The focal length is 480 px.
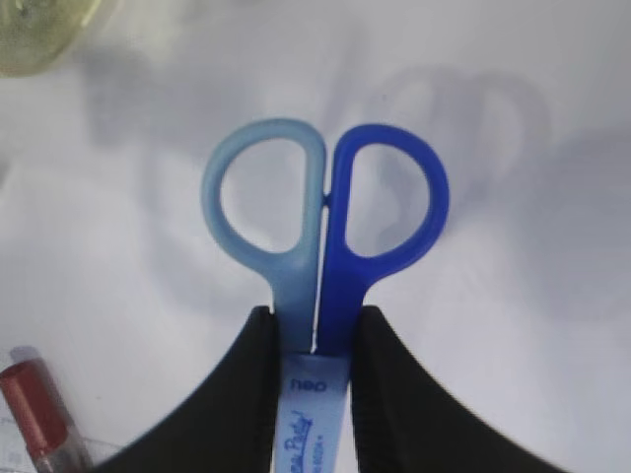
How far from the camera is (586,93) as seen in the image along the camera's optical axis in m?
0.13

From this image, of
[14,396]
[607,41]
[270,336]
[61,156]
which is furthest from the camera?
[14,396]

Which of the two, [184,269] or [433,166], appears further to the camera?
[184,269]

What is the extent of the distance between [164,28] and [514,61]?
9.6 cm

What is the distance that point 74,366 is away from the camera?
0.592 feet

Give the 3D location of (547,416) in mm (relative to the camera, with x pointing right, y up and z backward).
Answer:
(78, -67, -166)

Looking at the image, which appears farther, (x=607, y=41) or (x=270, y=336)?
(x=607, y=41)

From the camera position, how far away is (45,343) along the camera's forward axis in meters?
0.18

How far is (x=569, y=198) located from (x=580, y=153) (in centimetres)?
1.3

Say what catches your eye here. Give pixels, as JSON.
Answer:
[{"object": "scissors", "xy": [326, 213]}]

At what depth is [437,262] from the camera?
0.15 meters

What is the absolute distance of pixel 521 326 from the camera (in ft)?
0.51

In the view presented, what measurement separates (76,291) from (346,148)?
12.0 cm

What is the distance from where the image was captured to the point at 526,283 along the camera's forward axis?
15.0 cm

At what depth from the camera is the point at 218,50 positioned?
0.14 m

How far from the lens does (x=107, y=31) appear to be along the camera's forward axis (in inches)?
5.43

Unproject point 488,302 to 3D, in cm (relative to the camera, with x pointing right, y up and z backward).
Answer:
(5.4, -2.7, -15.4)

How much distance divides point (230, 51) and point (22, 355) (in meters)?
0.14
